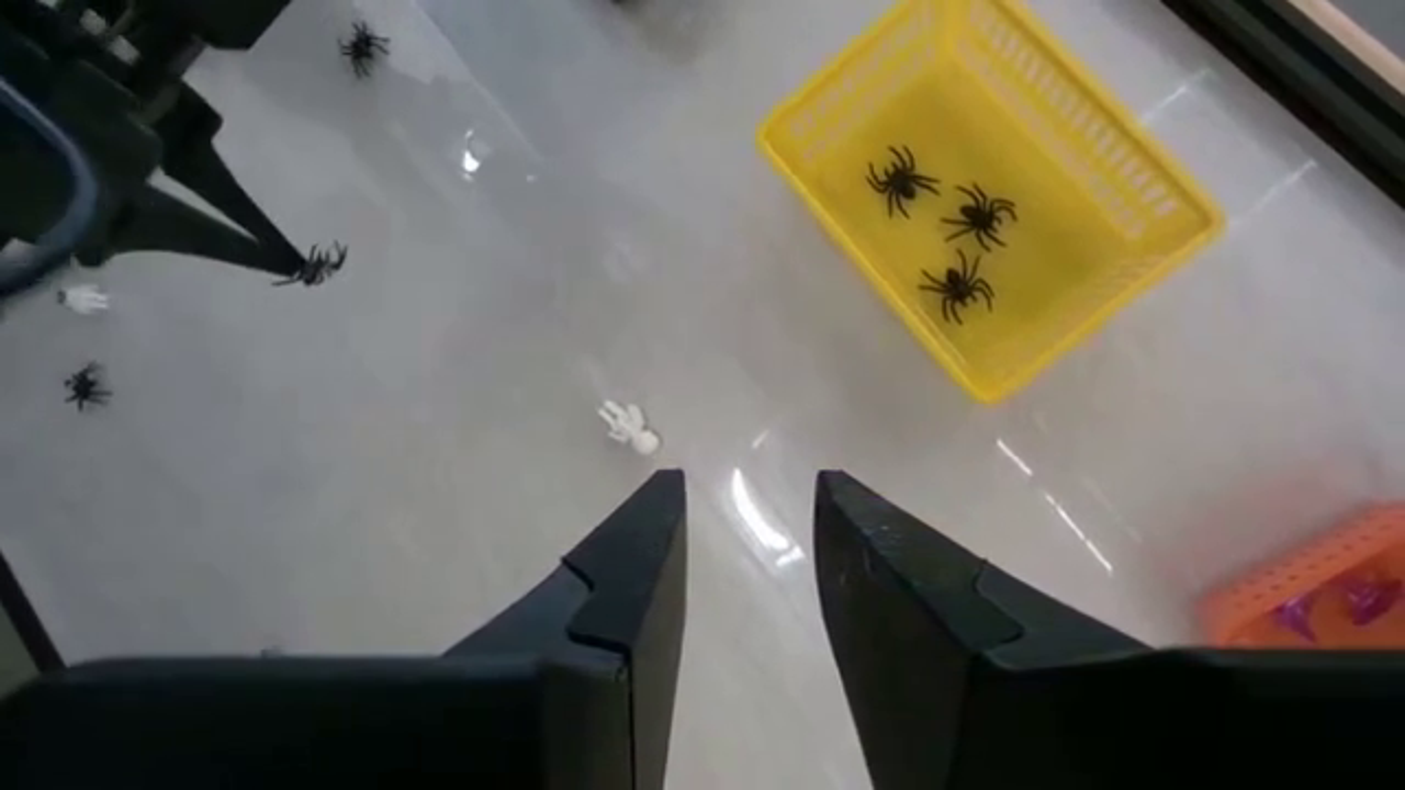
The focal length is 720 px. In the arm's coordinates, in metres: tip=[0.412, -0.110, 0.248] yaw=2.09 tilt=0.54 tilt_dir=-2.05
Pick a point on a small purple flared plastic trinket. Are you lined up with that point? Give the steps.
Small purple flared plastic trinket: pixel (1373, 595)
Spot straight below the gripper: (877, 474)
Gap right in the picture ≈ 0.194 m
Gap up in the picture ≈ -0.048 m
Picture right, in the arm's axes = (cos(yaw), sin(yaw)) = (cos(2.09), sin(2.09)) = (-0.496, 0.868)
Picture up, in the arm's axes = (-sin(yaw), cos(yaw)) = (-0.868, -0.496)
Move = gap right · picture right + gap up · picture up = 0.194 · (-0.496, 0.868) + (-0.048) · (-0.868, -0.496) = (-0.055, 0.192) m
Target = tip + move = (0.412, -0.110) + (-0.055, 0.192) = (0.357, 0.082) m
Distance to move = √((-0.055)² + 0.192²) = 0.200 m
Lined up (within 0.02 m)? 0.200 ≥ 0.02, so no
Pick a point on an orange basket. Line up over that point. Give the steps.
Orange basket: pixel (1313, 602)
Spot straight below the gripper: (877, 474)
Gap right in the picture ≈ 0.175 m
Gap up in the picture ≈ -0.051 m
Picture right, in the arm's axes = (cos(yaw), sin(yaw)) = (cos(2.09), sin(2.09)) = (-0.496, 0.868)
Picture up, in the arm's axes = (-sin(yaw), cos(yaw)) = (-0.868, -0.496)
Move = gap right · picture right + gap up · picture up = 0.175 · (-0.496, 0.868) + (-0.051) · (-0.868, -0.496) = (-0.043, 0.177) m
Target = tip + move = (0.412, -0.110) + (-0.043, 0.177) = (0.369, 0.067) m
Distance to move = √((-0.043)² + 0.177²) = 0.182 m
Lined up to begin with (within 0.02 m)? 0.182 ≥ 0.02, so no
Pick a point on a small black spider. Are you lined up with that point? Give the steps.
Small black spider: pixel (962, 286)
Spot straight below the gripper: (877, 474)
Gap right in the picture ≈ 0.040 m
Gap up in the picture ≈ 0.086 m
Picture right, in the arm's axes = (cos(yaw), sin(yaw)) = (cos(2.09), sin(2.09)) = (-0.496, 0.868)
Picture up, in the arm's axes = (-sin(yaw), cos(yaw)) = (-0.868, -0.496)
Move = gap right · picture right + gap up · picture up = 0.040 · (-0.496, 0.868) + 0.086 · (-0.868, -0.496) = (-0.094, -0.008) m
Target = tip + move = (0.412, -0.110) + (-0.094, -0.008) = (0.318, -0.118) m
Distance to move = √((-0.094)² + (-0.008)²) = 0.094 m
Lined up (within 0.02 m)? 0.094 ≥ 0.02, so no
